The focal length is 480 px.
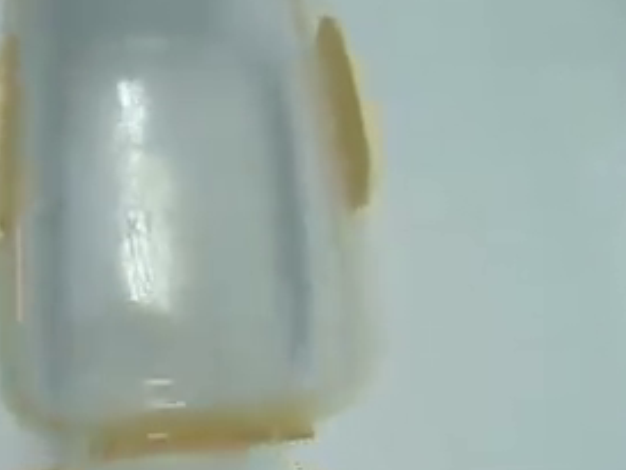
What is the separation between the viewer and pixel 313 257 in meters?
0.21

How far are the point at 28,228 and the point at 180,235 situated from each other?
6.6 cm

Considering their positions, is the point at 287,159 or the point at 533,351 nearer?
the point at 287,159

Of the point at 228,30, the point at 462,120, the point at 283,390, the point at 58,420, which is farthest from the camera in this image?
the point at 462,120

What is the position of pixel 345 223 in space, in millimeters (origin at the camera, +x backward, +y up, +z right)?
(-223, 5, 15)

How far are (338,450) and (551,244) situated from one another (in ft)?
0.56

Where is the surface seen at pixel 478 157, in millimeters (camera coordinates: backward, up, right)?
(-259, 43, 95)

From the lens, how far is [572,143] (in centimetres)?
29.4

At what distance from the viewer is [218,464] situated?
183 mm

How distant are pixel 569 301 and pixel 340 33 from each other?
0.20 m

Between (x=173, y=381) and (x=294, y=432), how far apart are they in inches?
2.25

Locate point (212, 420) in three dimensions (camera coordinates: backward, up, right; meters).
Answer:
(-0.186, -0.077, -0.039)

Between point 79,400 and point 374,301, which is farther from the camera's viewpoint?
point 374,301

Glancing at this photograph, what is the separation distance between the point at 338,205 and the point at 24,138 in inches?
5.78

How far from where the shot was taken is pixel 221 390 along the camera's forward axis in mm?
190

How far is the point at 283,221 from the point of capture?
21.4cm

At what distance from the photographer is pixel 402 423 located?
0.21 metres

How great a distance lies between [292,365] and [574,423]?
19.2cm

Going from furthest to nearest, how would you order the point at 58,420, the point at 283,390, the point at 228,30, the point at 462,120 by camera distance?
1. the point at 462,120
2. the point at 228,30
3. the point at 283,390
4. the point at 58,420

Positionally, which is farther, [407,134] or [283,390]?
[407,134]

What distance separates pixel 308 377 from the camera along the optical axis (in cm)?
20.3

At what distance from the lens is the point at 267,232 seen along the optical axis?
21.0 cm

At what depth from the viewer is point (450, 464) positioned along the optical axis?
218 mm
